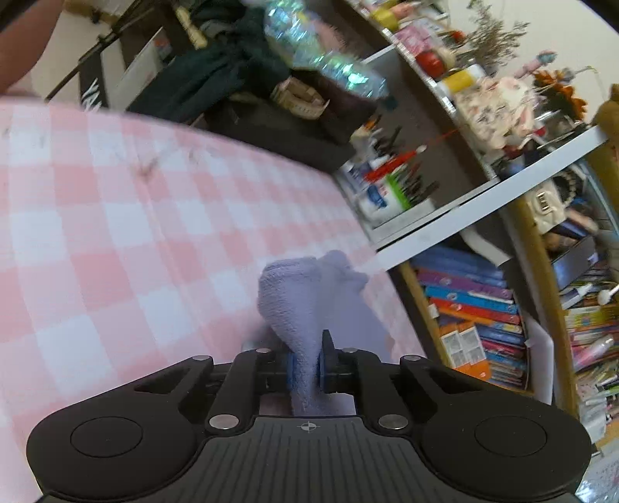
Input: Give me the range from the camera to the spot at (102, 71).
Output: approx. 57.8 centimeters
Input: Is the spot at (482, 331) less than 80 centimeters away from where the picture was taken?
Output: yes
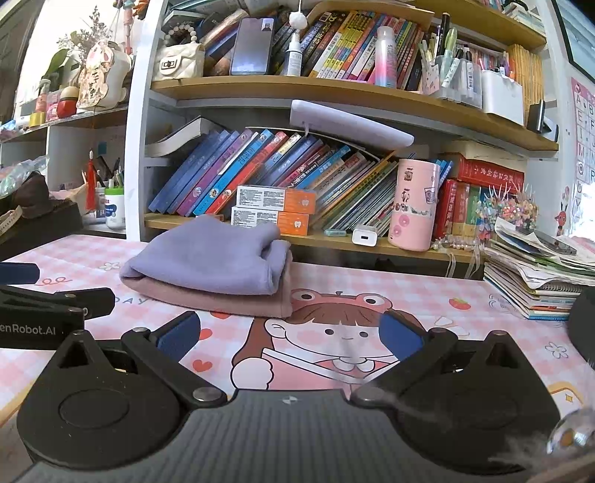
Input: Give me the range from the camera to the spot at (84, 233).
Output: approx. 59.5 centimeters
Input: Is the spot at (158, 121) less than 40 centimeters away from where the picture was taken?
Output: no
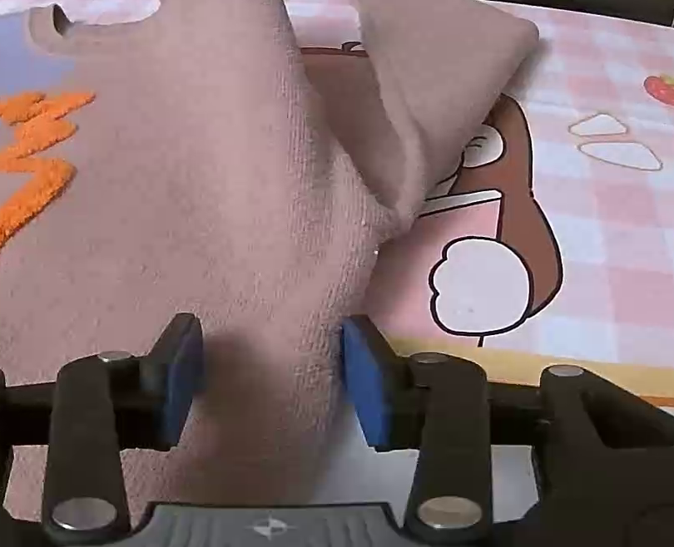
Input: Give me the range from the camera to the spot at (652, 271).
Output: approx. 20.1 centimeters
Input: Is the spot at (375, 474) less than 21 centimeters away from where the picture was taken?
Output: yes
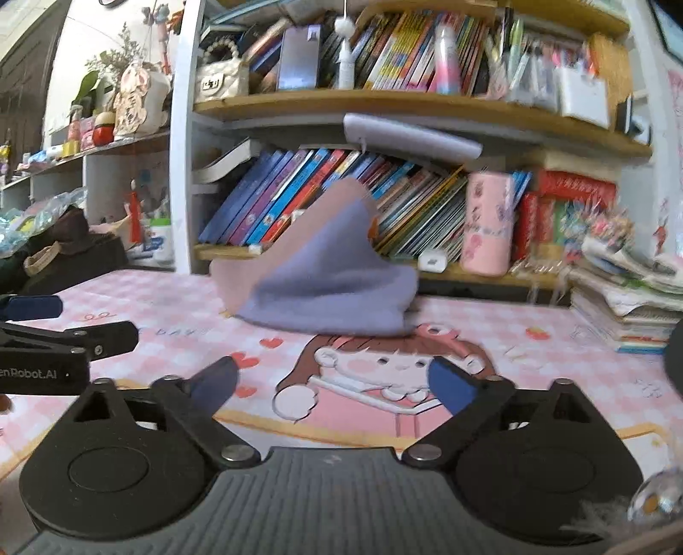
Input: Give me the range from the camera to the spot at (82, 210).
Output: approx. 52.6 centimeters
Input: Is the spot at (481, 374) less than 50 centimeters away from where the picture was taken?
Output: yes
